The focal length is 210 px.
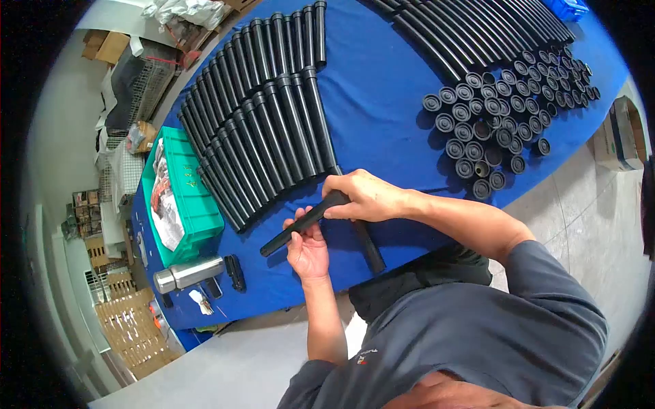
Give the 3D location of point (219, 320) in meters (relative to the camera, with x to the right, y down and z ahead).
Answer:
(-0.486, 0.456, 0.651)

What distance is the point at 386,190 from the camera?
0.30 m

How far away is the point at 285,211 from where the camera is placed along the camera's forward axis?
0.47m

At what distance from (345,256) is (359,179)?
0.598ft

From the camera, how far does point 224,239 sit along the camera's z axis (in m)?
0.55

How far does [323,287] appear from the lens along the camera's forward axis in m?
0.41

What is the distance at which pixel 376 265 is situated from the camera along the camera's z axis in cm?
39.7

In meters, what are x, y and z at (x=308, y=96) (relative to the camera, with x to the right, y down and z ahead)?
(-0.067, -0.242, 0.406)

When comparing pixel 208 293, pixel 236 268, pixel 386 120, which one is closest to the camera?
pixel 386 120

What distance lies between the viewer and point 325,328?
386mm

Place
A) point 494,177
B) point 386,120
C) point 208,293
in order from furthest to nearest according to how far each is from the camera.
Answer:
1. point 208,293
2. point 386,120
3. point 494,177

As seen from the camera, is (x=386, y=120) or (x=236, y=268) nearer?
(x=386, y=120)

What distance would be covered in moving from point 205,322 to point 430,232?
99.8cm

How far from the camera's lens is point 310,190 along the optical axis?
0.43 meters

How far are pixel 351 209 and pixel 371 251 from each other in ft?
0.38

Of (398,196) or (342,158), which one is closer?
(398,196)

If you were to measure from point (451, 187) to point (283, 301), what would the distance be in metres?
0.50

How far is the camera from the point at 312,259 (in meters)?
0.41

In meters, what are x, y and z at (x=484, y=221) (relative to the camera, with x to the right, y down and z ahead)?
(0.219, 0.021, 0.261)

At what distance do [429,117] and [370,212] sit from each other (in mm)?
222

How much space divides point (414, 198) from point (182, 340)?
161.4cm

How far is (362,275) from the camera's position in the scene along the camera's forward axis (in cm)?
42.3
